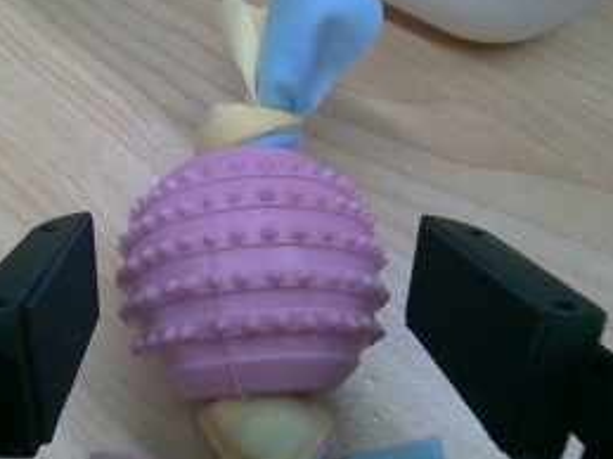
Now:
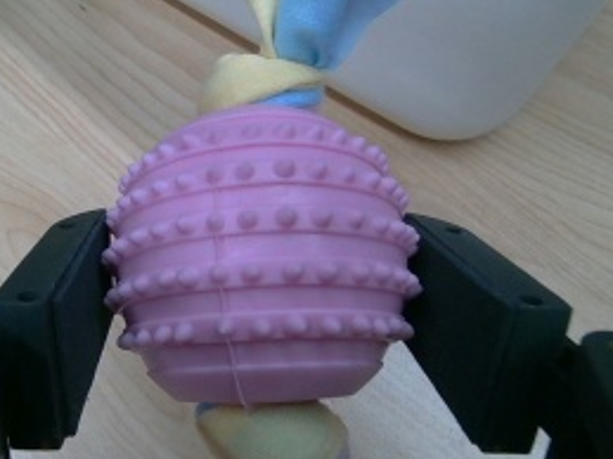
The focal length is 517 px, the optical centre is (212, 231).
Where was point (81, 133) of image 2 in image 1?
[28, 48]
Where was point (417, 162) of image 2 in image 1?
[459, 73]
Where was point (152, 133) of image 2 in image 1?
[121, 46]
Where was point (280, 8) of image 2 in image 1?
moved
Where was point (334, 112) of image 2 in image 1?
hidden
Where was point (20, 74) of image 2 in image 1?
out of view
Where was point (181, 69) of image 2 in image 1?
out of view
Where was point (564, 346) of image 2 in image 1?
on the gripper
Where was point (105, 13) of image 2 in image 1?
out of view
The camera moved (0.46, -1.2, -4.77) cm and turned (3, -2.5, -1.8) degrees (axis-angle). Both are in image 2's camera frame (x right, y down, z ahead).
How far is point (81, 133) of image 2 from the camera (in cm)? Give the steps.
In image 1: (28, 48)
Lens distortion: small
With the camera's turn undone = (28, 48) rotated by (-3, 2.5, 1.8) degrees = (61, 75)
Shift in y = 75 - 133 = -58 px
Pixels from centre = 75 - 231 = -156 px
Depth = (focal length * move down - pixels from centre * move ahead) / shift = (517 * (-1.2) - (-156) * (-4.77)) / (-58) = (-620.4 - 744.12) / (-58) = -1364.52 / (-58) = 23.5 cm
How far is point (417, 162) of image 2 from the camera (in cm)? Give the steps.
In image 1: (459, 73)
Lens distortion: small
With the camera's turn undone = (459, 73) rotated by (-3, 2.5, 1.8) degrees = (488, 107)
Shift in x = 488 - 417 = 71 px
Pixels from centre = 488 - 212 = 276 px
Depth = (focal length * move right - pixels from centre * move ahead) / shift = (517 * 0.46 - 276 * (-4.77)) / 71 = (237.82 - (-1316.52)) / 71 = 1554.34 / 71 = 21.9 cm
